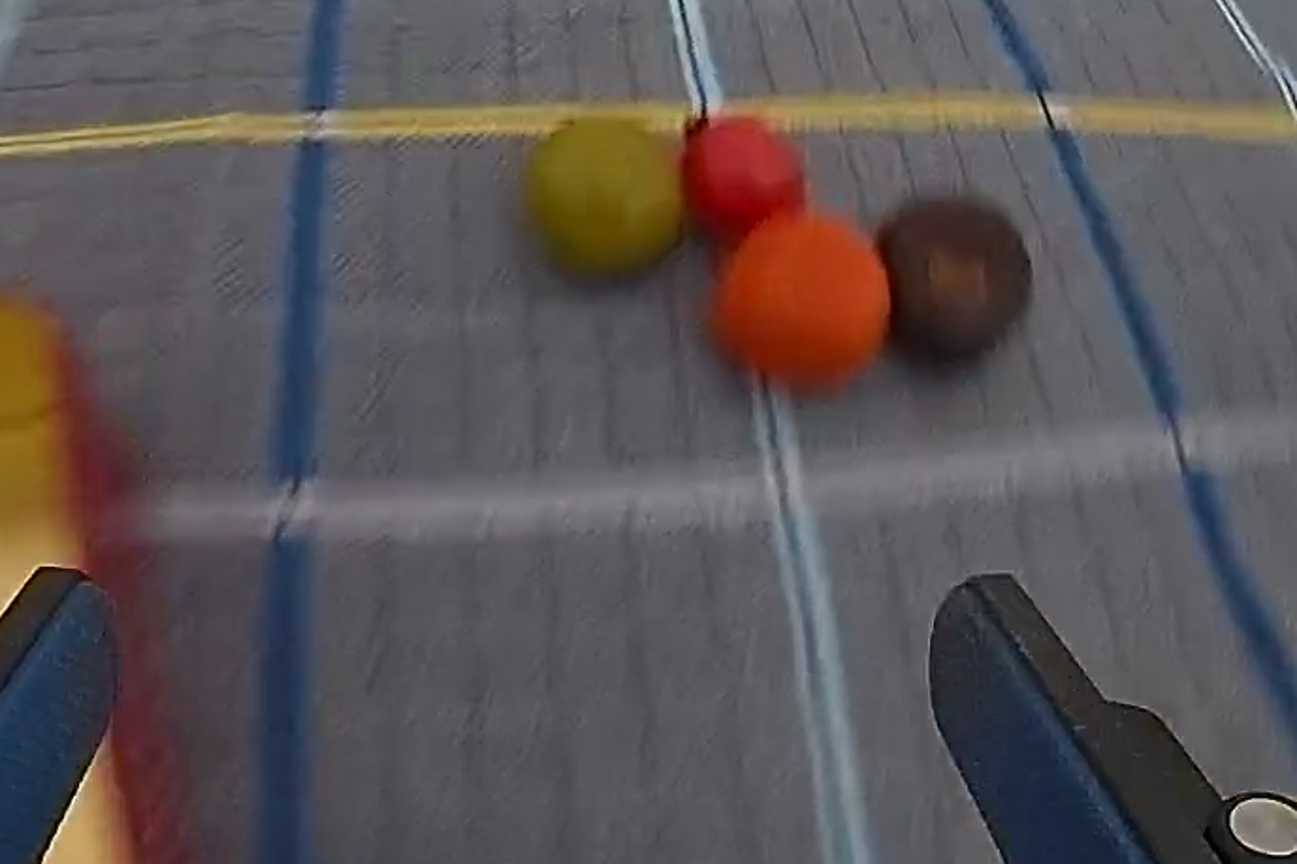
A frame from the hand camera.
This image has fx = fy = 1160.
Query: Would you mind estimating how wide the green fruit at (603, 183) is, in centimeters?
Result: 3.4 centimeters
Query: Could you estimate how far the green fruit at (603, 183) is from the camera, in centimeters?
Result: 25.5 centimeters
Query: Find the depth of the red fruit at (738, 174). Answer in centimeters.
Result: 26.3 centimeters
